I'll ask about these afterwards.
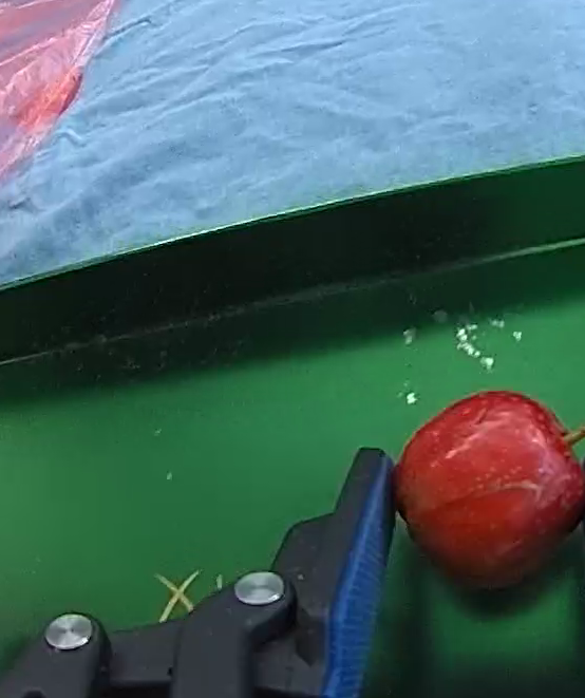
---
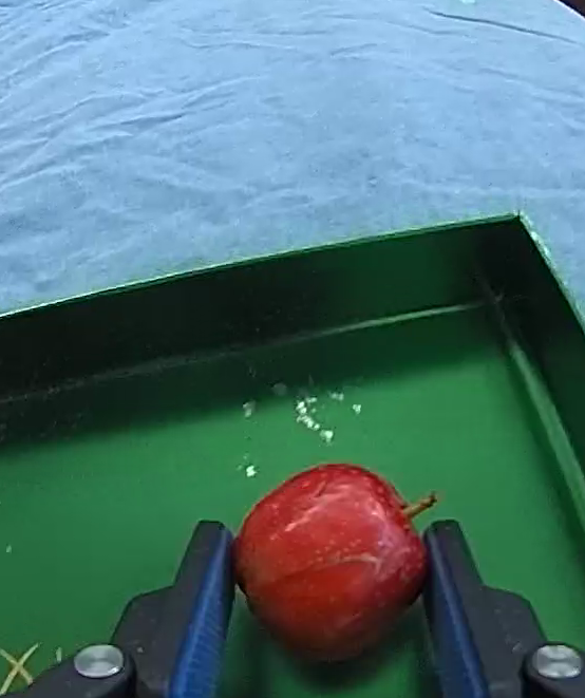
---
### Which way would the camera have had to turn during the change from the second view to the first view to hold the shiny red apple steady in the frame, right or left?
right

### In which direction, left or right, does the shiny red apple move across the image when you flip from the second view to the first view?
right

